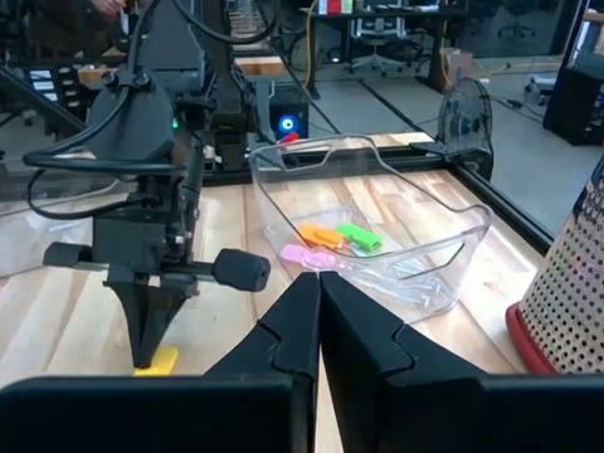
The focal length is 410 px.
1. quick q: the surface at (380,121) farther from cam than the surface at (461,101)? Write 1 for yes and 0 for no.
1
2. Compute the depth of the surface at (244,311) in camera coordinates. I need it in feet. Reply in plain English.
I'd estimate 1.4 ft.
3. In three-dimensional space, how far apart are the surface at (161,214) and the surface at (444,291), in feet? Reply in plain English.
Estimated: 1.0 ft.
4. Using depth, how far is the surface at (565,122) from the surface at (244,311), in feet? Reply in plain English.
It's about 11.8 ft.
